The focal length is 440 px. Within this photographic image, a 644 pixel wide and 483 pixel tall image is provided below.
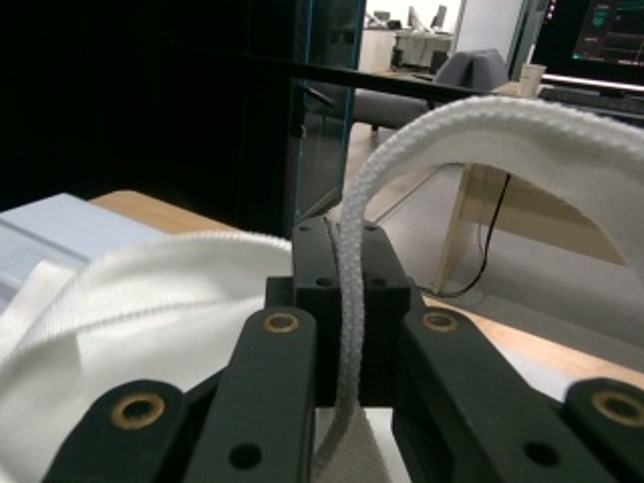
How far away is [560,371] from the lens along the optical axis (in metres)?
0.422

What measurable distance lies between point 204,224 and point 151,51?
1.066 metres

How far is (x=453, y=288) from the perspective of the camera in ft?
5.840

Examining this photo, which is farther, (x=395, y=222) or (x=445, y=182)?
(x=445, y=182)

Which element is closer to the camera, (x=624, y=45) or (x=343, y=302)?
(x=343, y=302)

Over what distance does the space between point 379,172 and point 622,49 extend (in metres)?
1.737

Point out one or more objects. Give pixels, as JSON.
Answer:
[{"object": "white webbing handle", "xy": [528, 129]}]

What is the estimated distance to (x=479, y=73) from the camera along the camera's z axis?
296.7cm

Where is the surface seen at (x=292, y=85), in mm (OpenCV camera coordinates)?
(-99, -522, 1459)

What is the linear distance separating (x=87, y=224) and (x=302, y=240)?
53.8 centimetres

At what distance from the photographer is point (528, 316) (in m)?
1.675

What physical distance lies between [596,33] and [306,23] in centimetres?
93.3

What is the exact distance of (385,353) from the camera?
83 mm

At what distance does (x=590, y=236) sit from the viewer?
136.4cm

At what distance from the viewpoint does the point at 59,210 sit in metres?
0.582

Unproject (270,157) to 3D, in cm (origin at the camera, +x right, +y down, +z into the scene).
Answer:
(-18.3, -29.7, 155.1)

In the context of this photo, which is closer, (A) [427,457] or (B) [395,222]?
(A) [427,457]

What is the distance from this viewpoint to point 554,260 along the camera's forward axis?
2088 millimetres
